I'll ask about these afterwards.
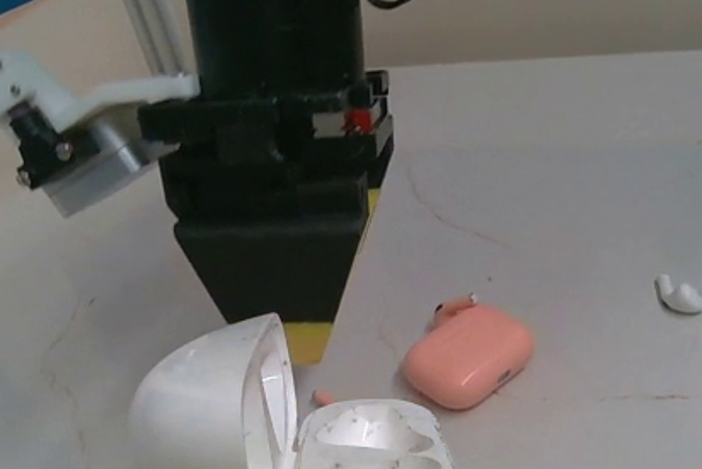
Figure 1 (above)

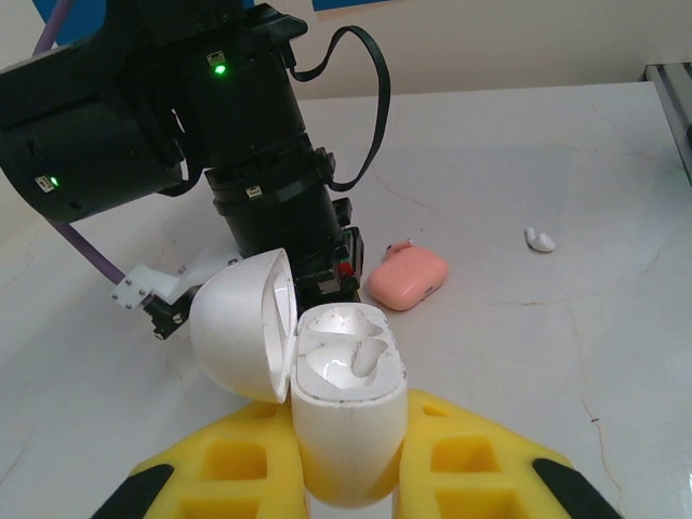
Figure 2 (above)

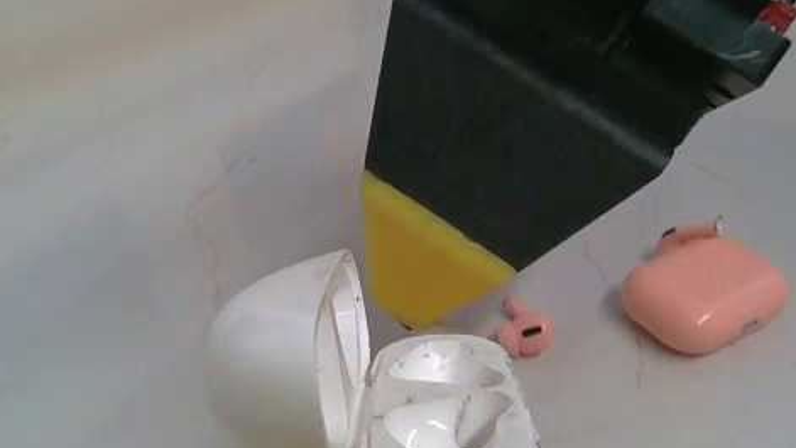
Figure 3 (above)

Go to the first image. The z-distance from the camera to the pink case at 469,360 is 12.1 inches.
